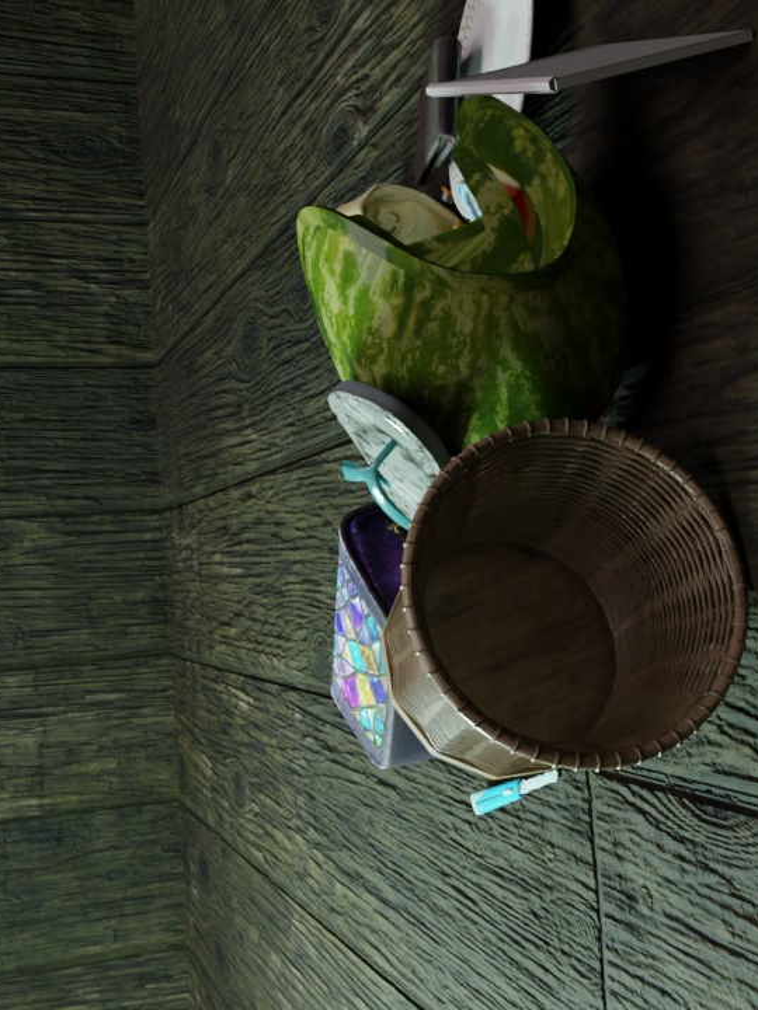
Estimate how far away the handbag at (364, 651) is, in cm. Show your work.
Opposite edges: (355, 509), (389, 768)
True span across the line of sight ≈ 25.3 cm
Span in pixels = sqrt((389 - 355)^2 + (768 - 509)^2) = 261 px
Focal length ≈ 1290 px
Depth = focal length * true span / span in pixels = 1290 * 25.3 / 261 = 125.0 cm
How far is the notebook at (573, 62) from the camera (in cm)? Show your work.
Opposite edges: (447, 97), (747, 31)
True span across the line of sight ≈ 20.8 cm
Span in pixels = sqrt((747 - 447)^2 + (97 - 31)^2) = 307 px
Depth = focal length * true span / span in pixels = 1290 * 20.8 / 307 = 87.4 cm
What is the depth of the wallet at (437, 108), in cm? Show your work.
Opposite edges: (442, 36), (427, 186)
True span across the line of sight ≈ 14.1 cm
Span in pixels = sqrt((442 - 427)^2 + (186 - 36)^2) = 151 px
Depth = focal length * true span / span in pixels = 1290 * 14.1 / 151 = 120.5 cm
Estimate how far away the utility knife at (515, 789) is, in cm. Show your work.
Opposite edges: (471, 806), (558, 776)
True span across the line of sight ≈ 8.5 cm
Span in pixels = sqrt((558 - 471)^2 + (806 - 776)^2) = 92 px
Depth = focal length * true span / span in pixels = 1290 * 8.5 / 92 = 119.2 cm
